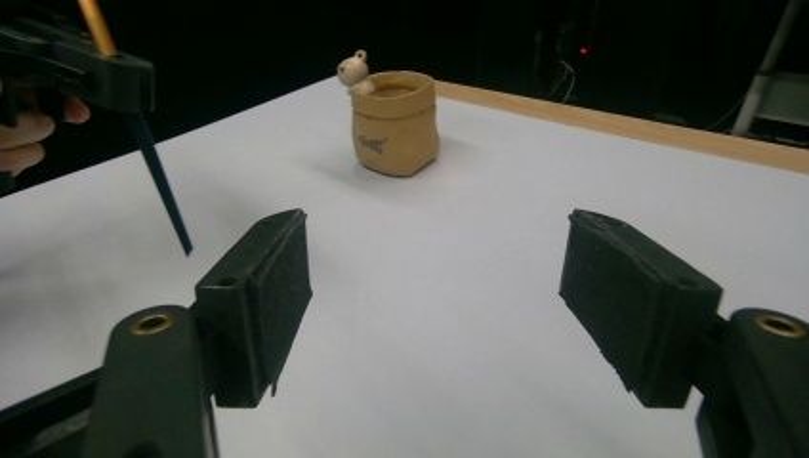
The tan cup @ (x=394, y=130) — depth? 35.8 cm
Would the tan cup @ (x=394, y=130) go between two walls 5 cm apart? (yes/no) no
